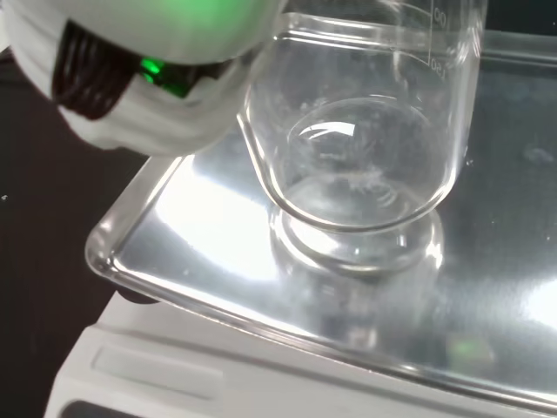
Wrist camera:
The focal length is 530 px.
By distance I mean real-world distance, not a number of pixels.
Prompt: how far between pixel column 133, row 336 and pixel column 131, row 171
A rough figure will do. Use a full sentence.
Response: The distance separating pixel column 133, row 336 and pixel column 131, row 171 is roughly 0.14 m.

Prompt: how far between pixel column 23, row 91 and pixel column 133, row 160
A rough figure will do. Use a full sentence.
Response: The distance separating pixel column 23, row 91 and pixel column 133, row 160 is roughly 0.11 m.

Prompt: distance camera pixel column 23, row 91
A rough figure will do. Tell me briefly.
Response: Pixel column 23, row 91 is at a depth of 0.34 m.

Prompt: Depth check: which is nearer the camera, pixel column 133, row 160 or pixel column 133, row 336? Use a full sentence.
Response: Of pixel column 133, row 160 and pixel column 133, row 336, the lower depth value goes to pixel column 133, row 336.

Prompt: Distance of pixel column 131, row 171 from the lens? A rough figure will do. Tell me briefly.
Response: Pixel column 131, row 171 is at a depth of 0.29 m.

